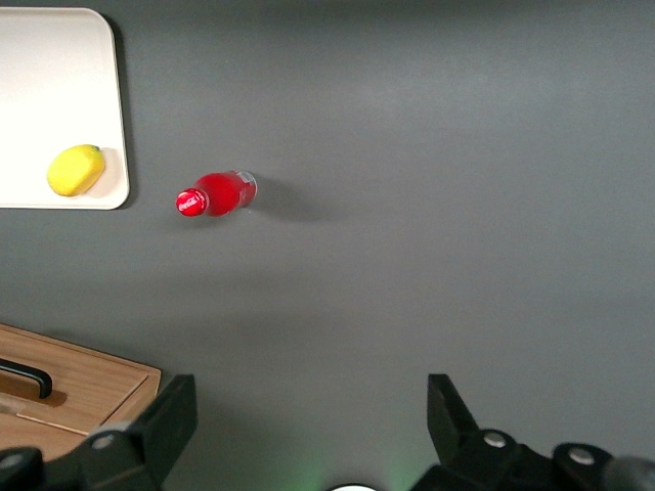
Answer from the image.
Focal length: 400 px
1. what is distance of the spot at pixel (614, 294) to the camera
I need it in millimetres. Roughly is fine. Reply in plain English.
The camera sees the spot at pixel (614, 294) at a depth of 591 millimeters.
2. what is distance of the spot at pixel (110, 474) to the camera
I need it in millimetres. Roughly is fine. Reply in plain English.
The camera sees the spot at pixel (110, 474) at a depth of 85 millimeters.
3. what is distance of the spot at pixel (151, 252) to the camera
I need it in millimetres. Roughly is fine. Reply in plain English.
The camera sees the spot at pixel (151, 252) at a depth of 597 millimeters.
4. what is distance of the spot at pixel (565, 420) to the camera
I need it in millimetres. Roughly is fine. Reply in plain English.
The camera sees the spot at pixel (565, 420) at a depth of 642 millimeters.
